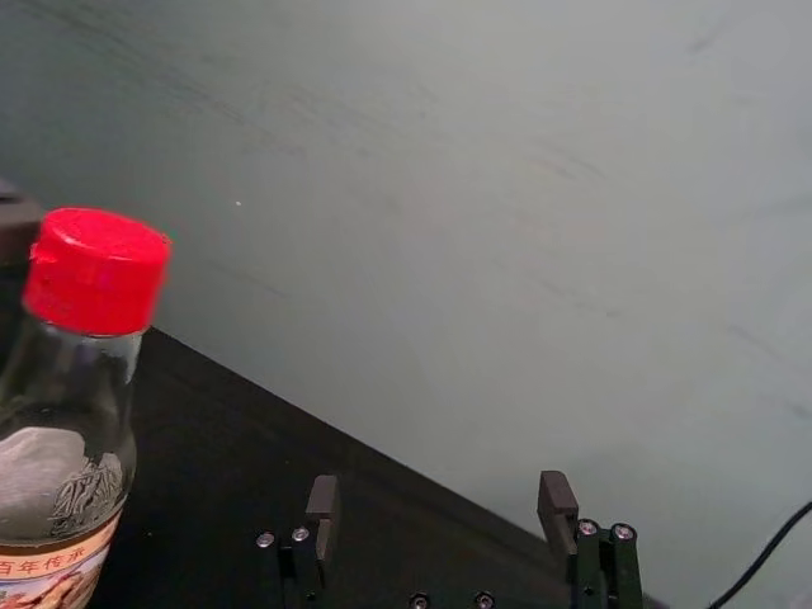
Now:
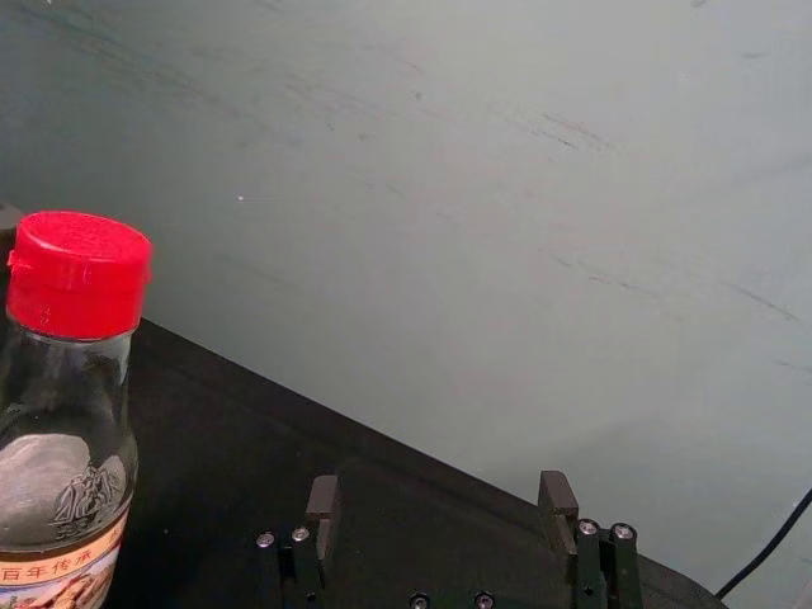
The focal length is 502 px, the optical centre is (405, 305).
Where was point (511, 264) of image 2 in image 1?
[504, 285]
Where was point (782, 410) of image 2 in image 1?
[759, 444]
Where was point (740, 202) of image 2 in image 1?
[727, 238]
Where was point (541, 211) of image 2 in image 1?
[535, 235]
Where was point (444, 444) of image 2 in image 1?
[427, 461]
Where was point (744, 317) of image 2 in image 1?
[726, 351]
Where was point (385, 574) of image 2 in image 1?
[367, 587]
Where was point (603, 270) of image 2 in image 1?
[593, 297]
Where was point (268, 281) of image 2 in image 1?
[260, 287]
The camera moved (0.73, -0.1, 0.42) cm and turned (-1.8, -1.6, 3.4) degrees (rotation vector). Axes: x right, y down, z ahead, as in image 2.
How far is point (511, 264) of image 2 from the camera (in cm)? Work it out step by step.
In image 1: (504, 285)
Lens distortion: small
Without the rotation = (504, 285) rotated by (1.8, 1.6, -3.4) degrees = (517, 263)
Disparity in x = 517 - 511 = 6 px, too small to triangulate
Depth by eye: about 62.4 cm
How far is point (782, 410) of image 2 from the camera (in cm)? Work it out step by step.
In image 1: (759, 444)
Lens distortion: small
Without the rotation = (759, 444) rotated by (1.8, 1.6, -3.4) degrees = (785, 408)
Disparity in x = 785 - 782 = 3 px, too small to triangulate
Depth by eye: about 61.2 cm
